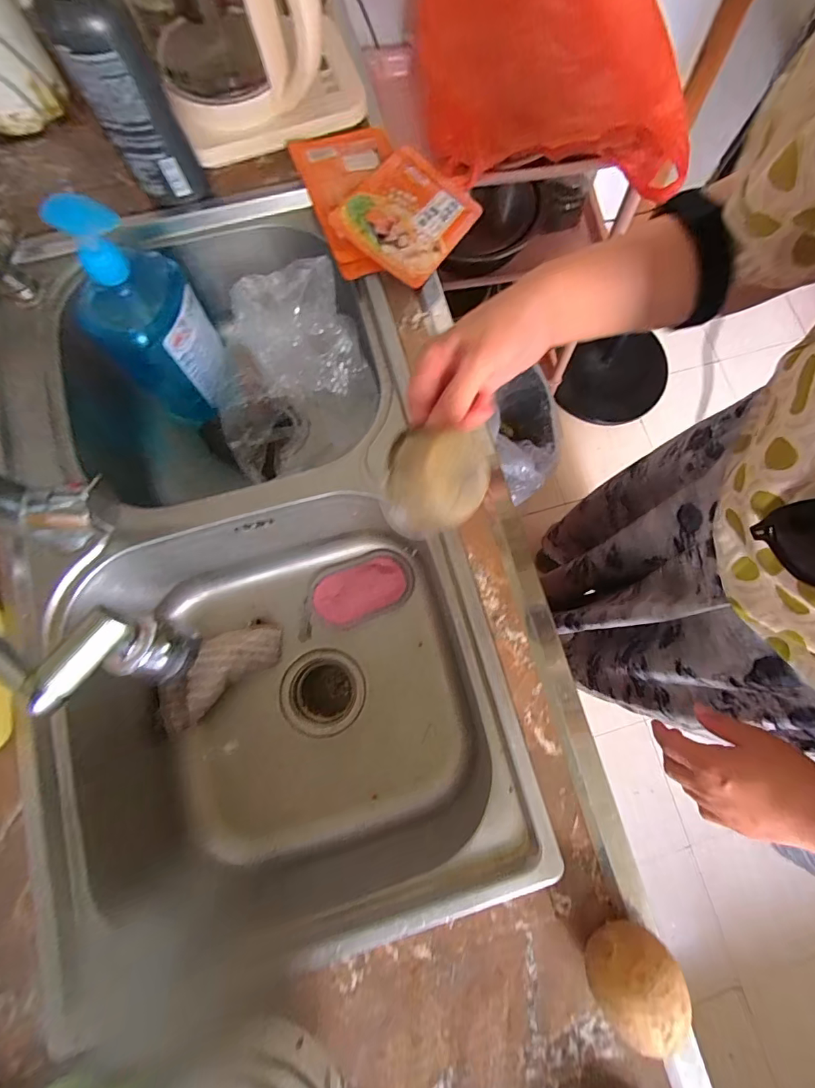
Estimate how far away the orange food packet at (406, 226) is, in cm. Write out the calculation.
Edge pixels: (364, 179), (450, 253)
Physical span ≈ 13.4 cm
Apparent span = √((450 − 364)² + (253 − 179)²) = 113 px
Focal length ≈ 460 px
Distance from the camera = focal length × physical span ÷ apparent span = 460 × 13.4 ÷ 113 = 54.5 cm
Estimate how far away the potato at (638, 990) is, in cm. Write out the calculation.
Edge pixels: (602, 924), (677, 1053)
Physical span ≈ 11.5 cm
Apparent span = √((677 − 602)² + (1053 − 924)²) = 149 px
Distance from the camera = focal length × physical span ÷ apparent span = 460 × 11.5 ÷ 149 = 35.5 cm
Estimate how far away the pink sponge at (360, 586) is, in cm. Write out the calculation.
Edge pixels: (313, 611), (407, 571)
Physical span ≈ 13.9 cm
Apparent span = √((407 − 313)² + (611 − 571)²) = 102 px
Distance from the camera = focal length × physical span ÷ apparent span = 460 × 13.9 ÷ 102 = 62.7 cm
